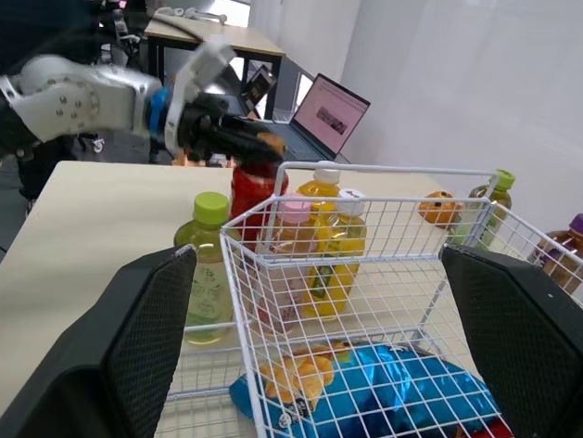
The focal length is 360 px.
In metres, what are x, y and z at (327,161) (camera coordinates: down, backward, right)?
(-0.177, -1.115, 0.111)

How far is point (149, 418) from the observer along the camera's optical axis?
2.77 inches

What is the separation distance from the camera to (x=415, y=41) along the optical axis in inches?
41.12

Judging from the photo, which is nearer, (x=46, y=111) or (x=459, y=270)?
(x=459, y=270)

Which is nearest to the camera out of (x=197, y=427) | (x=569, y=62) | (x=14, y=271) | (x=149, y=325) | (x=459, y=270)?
(x=149, y=325)

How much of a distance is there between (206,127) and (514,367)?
33.6 cm

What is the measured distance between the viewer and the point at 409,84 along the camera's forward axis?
1076mm

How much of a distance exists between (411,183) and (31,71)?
0.69m

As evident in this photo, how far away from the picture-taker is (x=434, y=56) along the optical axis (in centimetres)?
97.9

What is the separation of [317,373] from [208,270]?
128mm

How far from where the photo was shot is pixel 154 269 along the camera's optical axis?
0.07m

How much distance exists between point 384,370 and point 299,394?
59 mm

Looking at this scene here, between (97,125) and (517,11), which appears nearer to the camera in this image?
(97,125)

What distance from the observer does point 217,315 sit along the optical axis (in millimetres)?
345

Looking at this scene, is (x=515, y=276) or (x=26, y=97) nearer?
(x=515, y=276)

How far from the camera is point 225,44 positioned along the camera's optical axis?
332 mm

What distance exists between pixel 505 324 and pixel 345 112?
3.611 ft

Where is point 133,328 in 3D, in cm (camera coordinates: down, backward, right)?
(1.9, -6.3, -2.8)

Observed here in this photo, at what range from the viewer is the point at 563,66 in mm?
689

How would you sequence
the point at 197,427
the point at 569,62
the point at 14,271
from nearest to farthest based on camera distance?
the point at 197,427 → the point at 14,271 → the point at 569,62

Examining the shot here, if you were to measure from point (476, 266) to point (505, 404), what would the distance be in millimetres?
29

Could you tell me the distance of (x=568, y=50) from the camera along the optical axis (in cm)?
67.8

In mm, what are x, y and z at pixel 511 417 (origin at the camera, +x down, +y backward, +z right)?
(40, -72, 45)
